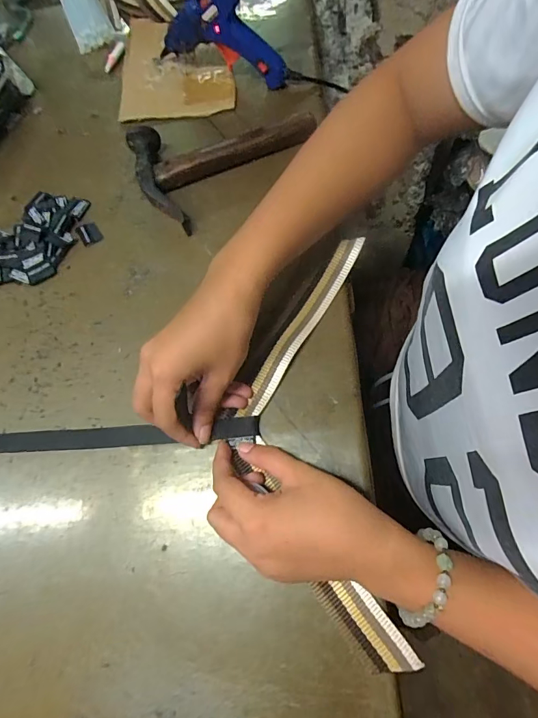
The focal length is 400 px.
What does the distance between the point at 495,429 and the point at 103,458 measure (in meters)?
0.286

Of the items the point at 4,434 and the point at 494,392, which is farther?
the point at 4,434

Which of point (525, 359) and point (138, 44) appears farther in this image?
point (138, 44)

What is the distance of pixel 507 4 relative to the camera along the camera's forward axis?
0.203 m

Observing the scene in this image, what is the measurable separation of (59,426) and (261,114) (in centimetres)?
37.5

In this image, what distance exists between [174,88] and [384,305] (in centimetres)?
34.7

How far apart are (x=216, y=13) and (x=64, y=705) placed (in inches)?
22.95

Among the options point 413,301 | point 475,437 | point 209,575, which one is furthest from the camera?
point 413,301

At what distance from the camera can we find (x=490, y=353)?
20.0cm

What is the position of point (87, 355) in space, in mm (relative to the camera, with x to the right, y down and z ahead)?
(-155, -3, 369)

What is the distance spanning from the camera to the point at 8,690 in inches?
11.37

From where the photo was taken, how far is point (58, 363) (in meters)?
0.369

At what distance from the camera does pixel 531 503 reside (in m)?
0.174

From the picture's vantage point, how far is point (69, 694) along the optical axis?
0.282 meters

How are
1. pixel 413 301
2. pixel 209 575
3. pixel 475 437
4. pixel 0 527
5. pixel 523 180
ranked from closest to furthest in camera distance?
1. pixel 523 180
2. pixel 475 437
3. pixel 209 575
4. pixel 0 527
5. pixel 413 301

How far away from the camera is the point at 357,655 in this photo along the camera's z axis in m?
0.264

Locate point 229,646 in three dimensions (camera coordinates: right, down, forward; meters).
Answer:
(-0.024, 0.196, 0.278)

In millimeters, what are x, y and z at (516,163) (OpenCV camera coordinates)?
(127, -99, 191)

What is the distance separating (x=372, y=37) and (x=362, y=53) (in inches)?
0.88

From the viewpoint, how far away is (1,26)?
0.530 m

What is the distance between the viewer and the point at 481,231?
201 millimetres

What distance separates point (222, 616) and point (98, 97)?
536 mm

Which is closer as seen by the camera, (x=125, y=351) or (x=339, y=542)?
(x=339, y=542)
